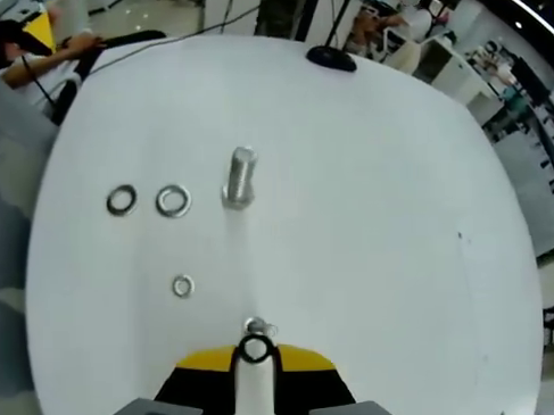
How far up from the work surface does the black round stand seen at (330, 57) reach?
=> approximately 0.028 m
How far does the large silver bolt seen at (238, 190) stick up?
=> approximately 0.066 m
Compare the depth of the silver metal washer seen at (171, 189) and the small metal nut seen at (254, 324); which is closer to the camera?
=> the small metal nut
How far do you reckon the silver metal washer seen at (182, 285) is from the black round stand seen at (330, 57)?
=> approximately 0.471 m
